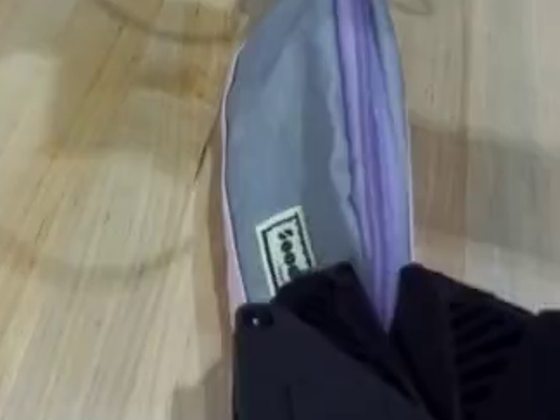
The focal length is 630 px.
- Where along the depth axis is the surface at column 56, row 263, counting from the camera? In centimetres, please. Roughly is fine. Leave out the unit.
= 27
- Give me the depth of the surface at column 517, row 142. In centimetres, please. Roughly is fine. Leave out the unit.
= 36
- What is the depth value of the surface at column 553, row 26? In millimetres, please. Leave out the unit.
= 420
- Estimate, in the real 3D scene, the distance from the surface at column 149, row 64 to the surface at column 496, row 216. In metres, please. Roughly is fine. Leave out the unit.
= 0.20
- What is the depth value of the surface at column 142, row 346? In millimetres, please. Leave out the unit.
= 258
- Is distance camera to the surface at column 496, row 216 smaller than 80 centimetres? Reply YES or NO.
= YES
